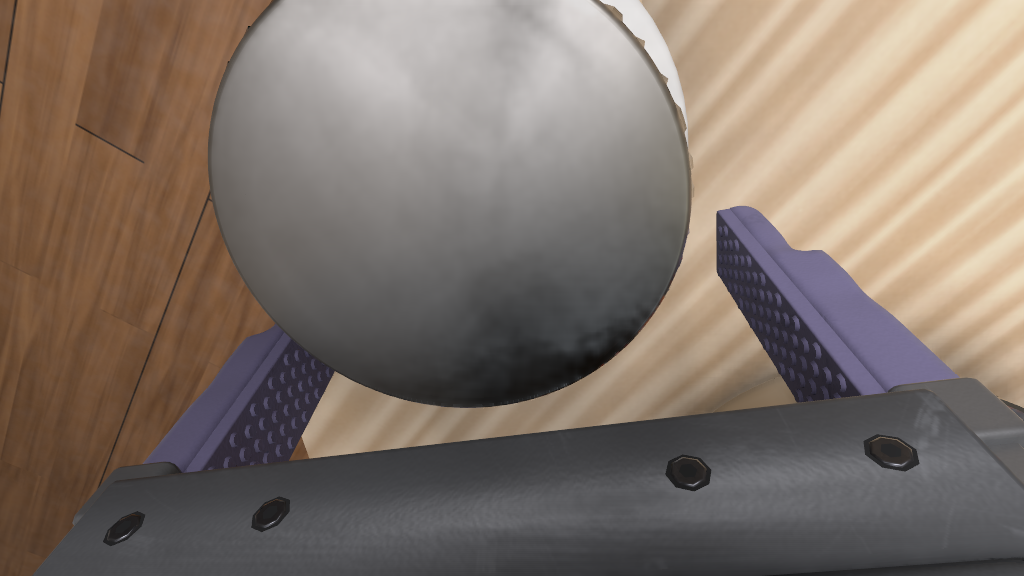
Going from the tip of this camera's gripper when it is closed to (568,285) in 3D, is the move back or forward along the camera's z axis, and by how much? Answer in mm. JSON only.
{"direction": "back", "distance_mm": 71}

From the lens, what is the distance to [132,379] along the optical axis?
127.1 cm

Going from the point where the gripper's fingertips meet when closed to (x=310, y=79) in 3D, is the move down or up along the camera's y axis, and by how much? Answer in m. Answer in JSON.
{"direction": "up", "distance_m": 0.023}

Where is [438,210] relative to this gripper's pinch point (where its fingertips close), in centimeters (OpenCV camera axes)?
(-1.4, -0.7, -7.6)

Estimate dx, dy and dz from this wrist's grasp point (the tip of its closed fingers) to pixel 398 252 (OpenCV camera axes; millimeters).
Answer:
(-21, -1, -72)

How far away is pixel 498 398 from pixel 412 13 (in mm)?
63

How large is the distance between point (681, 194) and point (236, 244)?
0.069 metres

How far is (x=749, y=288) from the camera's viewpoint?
12.2 centimetres

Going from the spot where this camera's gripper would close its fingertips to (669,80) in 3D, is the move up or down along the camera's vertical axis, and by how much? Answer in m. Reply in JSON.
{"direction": "up", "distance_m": 0.031}

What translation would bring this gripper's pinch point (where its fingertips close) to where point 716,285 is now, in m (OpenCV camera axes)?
(0.091, 0.004, 0.083)

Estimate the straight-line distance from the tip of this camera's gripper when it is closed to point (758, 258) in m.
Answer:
0.064

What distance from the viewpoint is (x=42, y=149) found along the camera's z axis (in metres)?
1.001

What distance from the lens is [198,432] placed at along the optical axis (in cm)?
10.0

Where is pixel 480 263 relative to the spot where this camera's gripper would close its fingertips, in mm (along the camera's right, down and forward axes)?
(-8, 1, -72)

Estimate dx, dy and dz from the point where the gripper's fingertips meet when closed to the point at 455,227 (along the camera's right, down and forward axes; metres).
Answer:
(-0.012, -0.005, -0.075)

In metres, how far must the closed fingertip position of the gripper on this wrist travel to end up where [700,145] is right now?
0.105

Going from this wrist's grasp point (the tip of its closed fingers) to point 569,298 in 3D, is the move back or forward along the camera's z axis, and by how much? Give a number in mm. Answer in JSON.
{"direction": "back", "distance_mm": 70}

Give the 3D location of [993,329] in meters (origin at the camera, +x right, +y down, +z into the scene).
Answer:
(0.225, 0.019, 0.239)

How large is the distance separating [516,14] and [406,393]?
0.064 metres

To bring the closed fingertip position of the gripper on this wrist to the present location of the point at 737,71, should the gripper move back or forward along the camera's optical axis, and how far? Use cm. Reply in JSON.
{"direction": "forward", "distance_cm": 4.0}
